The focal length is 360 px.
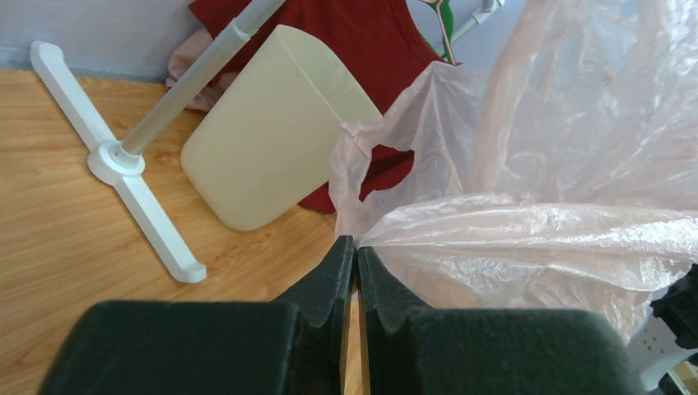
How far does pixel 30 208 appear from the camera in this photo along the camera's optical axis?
14.38 inches

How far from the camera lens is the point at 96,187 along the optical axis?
1.421 feet

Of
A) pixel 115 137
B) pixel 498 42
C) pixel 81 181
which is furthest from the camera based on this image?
pixel 498 42

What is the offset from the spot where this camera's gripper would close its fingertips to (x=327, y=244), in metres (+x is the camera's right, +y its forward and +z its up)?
(-0.060, 0.615, -0.075)

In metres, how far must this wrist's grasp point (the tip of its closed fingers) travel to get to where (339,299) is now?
0.065

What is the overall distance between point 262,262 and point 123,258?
0.211m

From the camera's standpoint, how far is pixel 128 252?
41.8 cm

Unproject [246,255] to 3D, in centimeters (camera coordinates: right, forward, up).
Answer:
(-17.2, 56.2, -8.6)

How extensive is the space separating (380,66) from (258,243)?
37.2 centimetres

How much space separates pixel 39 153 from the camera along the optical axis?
403 mm

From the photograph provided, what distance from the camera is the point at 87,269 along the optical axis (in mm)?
374

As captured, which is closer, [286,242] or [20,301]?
[20,301]

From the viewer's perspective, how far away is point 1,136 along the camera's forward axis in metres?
0.384

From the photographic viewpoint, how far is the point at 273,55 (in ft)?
1.463

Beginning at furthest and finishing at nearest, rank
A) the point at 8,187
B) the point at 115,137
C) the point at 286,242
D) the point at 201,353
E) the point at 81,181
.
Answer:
the point at 286,242 > the point at 115,137 > the point at 81,181 > the point at 8,187 > the point at 201,353

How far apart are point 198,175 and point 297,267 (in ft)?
0.757

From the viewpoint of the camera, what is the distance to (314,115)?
0.446m

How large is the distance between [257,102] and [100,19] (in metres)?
0.255

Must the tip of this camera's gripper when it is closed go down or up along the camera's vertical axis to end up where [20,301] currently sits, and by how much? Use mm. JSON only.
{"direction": "down", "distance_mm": 72}

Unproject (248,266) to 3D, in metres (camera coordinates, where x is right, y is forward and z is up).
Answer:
(-0.166, 0.554, -0.101)

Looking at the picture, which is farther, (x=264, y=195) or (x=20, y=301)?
(x=264, y=195)

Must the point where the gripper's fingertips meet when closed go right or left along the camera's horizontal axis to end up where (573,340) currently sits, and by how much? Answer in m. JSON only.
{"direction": "right", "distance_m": 0.021}

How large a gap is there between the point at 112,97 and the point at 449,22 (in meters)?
0.560

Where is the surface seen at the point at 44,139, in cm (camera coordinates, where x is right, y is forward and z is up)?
(-36.9, 41.7, 7.3)

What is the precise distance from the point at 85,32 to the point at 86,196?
0.809 ft

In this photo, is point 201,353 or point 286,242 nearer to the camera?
point 201,353

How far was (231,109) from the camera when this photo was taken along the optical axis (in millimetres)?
493
